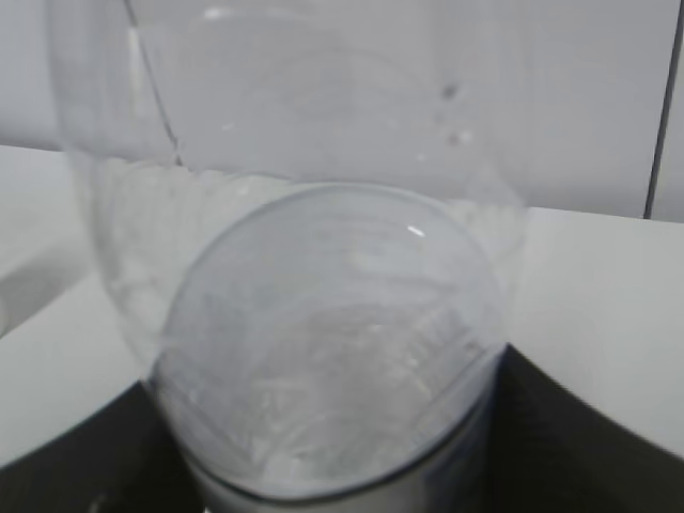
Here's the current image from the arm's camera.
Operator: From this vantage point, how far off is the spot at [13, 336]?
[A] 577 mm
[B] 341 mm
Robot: [B] 341 mm
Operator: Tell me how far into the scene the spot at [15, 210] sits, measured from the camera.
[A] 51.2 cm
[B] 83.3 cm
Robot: [A] 51.2 cm
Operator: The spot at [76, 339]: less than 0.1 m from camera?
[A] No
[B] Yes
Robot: [A] No
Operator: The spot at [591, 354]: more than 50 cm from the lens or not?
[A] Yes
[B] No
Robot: [B] No
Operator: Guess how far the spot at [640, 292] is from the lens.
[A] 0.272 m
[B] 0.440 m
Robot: [A] 0.272 m
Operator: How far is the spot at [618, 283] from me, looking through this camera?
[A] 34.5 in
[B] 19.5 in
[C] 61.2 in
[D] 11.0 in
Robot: [D] 11.0 in
